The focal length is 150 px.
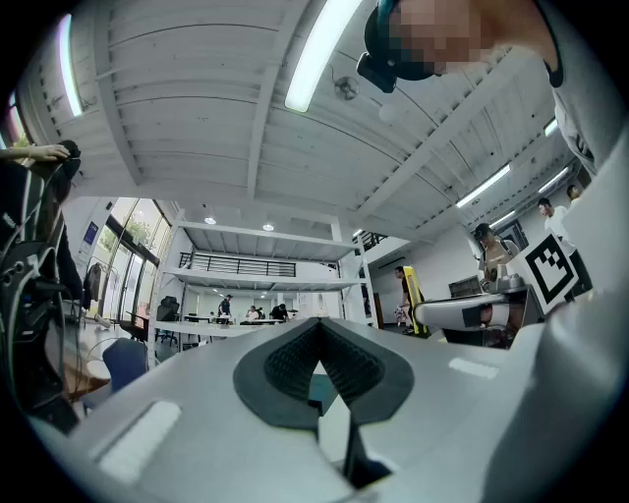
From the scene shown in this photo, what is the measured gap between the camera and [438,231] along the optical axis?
145.88 inches

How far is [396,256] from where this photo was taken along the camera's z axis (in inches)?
208.48

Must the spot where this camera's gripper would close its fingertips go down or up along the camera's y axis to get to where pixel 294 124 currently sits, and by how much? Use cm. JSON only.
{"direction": "up", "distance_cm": 139.1}

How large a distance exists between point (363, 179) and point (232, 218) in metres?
4.36

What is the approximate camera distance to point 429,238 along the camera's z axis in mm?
3920

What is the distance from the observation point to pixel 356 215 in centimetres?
276.7

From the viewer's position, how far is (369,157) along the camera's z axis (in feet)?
5.66

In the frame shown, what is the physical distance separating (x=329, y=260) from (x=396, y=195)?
1.73 m

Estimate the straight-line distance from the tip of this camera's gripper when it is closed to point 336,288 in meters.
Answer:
1.81

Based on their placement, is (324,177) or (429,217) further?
(429,217)

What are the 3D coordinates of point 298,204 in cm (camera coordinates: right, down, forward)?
(-29.3, -71.0, 224.3)

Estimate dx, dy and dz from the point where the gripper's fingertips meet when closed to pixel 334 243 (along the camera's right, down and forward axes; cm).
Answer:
(18.1, -13.1, 147.2)

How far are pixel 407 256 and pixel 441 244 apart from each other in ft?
4.35

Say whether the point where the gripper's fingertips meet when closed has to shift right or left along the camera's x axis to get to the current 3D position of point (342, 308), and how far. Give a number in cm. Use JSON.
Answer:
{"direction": "right", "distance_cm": 33.4}

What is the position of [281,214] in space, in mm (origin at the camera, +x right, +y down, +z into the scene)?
(-554, -558, 2244)

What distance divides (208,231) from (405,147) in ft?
8.18

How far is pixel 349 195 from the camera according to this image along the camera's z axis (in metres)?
2.37

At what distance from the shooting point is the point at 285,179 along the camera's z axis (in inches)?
76.99

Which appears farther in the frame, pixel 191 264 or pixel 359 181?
pixel 359 181

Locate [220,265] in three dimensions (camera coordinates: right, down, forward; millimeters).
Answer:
(-3934, 632, 5419)

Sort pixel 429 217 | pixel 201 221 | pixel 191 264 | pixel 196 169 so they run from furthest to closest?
pixel 201 221 → pixel 429 217 → pixel 196 169 → pixel 191 264

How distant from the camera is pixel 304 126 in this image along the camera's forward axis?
51.79 inches

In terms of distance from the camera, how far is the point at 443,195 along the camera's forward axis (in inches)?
94.36

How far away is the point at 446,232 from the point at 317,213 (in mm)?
4167

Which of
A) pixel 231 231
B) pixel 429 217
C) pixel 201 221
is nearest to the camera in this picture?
pixel 231 231

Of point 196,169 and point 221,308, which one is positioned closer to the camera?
point 196,169

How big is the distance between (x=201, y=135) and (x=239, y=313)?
6.51m
